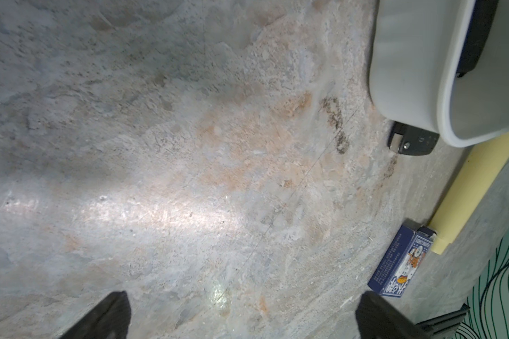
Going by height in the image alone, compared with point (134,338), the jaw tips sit higher.
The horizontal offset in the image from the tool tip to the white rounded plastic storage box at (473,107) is 20.6 cm to the right.
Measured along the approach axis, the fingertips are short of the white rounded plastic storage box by 14.5 cm.
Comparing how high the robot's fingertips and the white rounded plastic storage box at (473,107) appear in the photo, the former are lower.
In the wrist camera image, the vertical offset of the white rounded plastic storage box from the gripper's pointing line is 4.1 cm up.
